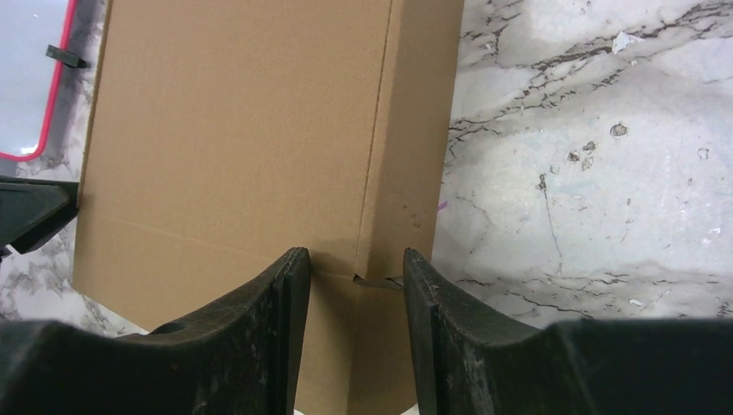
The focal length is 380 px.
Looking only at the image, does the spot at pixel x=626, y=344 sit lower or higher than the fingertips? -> The spot at pixel x=626, y=344 is lower in the image.
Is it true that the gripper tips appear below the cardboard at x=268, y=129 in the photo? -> Yes.
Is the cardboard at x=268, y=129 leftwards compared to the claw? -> Yes
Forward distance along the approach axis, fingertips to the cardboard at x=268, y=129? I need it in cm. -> The cardboard at x=268, y=129: 5.8 centimetres.
